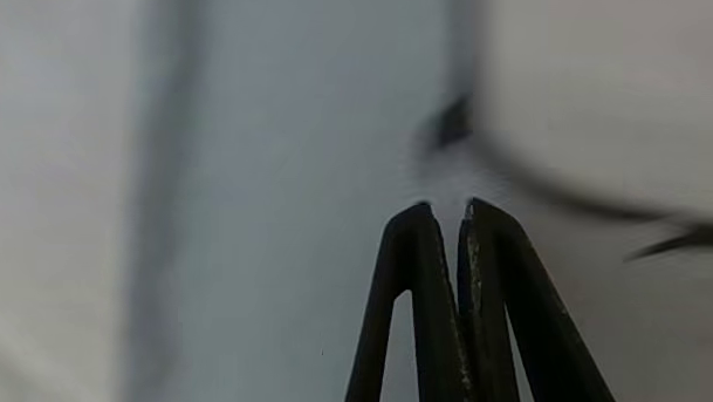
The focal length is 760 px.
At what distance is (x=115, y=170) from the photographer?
34.8 cm

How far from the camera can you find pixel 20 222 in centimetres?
33.6

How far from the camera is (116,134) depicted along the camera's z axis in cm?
35.0

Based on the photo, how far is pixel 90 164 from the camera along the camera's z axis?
1.136 feet

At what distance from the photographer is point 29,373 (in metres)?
0.33

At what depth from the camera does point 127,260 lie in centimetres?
34.2

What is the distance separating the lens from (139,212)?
341 millimetres
